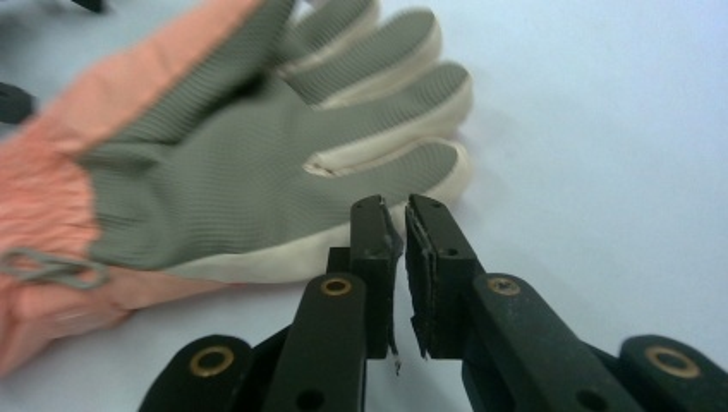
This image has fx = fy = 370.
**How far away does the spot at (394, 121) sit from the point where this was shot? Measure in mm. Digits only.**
153

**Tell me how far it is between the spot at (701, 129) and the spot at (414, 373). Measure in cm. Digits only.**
16.7

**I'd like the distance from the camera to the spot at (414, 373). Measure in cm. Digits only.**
11.9

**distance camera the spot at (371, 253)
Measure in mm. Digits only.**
81

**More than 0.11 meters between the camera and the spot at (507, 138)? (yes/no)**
yes

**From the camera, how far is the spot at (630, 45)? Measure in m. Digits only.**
0.191

